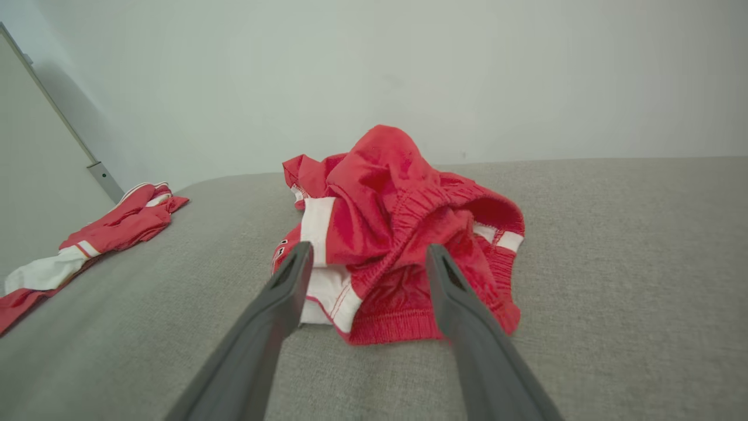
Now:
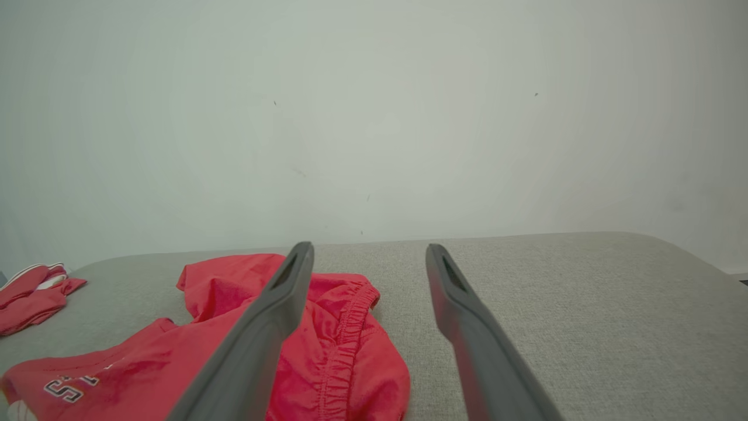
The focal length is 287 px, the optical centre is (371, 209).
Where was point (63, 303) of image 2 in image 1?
[168, 220]
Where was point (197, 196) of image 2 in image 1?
[283, 115]
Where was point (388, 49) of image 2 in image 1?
out of view
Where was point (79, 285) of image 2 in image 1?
[182, 203]
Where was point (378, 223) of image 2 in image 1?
[487, 142]
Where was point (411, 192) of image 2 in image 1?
[537, 101]
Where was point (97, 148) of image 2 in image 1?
[184, 69]
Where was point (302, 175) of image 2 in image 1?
[396, 84]
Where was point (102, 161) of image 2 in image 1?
[190, 83]
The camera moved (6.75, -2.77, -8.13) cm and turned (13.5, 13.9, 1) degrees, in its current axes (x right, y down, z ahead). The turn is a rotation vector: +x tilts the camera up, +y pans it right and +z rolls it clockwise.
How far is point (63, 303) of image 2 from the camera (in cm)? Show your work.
Match in image 1: (168, 220)
Lens distortion: too large to triangulate
Estimated depth ≈ 37.2 cm
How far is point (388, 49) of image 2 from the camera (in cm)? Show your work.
Match in image 1: out of view, so can't triangulate
Estimated depth ≈ 57.2 cm
